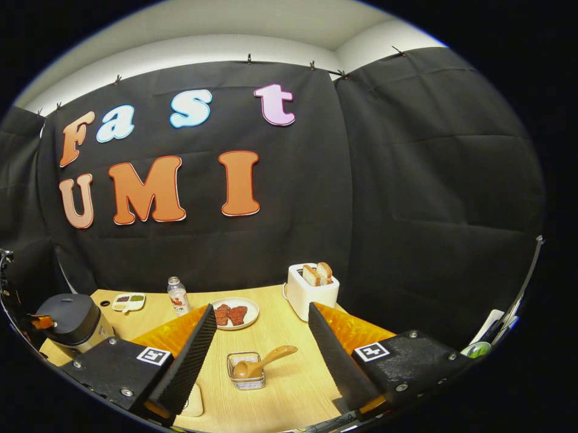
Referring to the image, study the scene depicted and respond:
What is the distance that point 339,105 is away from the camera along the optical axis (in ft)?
2.924

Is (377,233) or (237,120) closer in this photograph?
(237,120)

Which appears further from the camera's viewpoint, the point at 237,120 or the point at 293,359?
the point at 237,120

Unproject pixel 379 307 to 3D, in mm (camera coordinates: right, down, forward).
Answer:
(456, 485, 767)

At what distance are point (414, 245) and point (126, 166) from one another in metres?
1.251

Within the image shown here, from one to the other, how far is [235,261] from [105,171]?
30.09 inches

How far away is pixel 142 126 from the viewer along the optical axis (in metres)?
0.569

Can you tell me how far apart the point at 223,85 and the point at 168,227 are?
766mm

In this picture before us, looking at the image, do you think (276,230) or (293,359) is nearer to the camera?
(293,359)

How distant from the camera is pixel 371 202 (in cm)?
84.9

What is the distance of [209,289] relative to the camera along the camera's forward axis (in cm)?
75.5

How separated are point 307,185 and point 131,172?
76.7 cm

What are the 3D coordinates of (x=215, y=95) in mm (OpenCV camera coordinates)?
(-296, -618, 658)

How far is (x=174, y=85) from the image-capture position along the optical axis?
0.578 meters

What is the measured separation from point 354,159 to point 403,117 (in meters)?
0.373

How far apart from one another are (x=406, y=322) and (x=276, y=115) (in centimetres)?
121.2

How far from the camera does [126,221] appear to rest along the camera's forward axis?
60.6cm

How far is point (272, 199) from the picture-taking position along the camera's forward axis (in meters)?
0.795

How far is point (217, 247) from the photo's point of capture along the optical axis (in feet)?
2.446

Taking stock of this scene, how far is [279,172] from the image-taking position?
0.794m

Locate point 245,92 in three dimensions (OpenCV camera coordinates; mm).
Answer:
(-170, -647, 701)
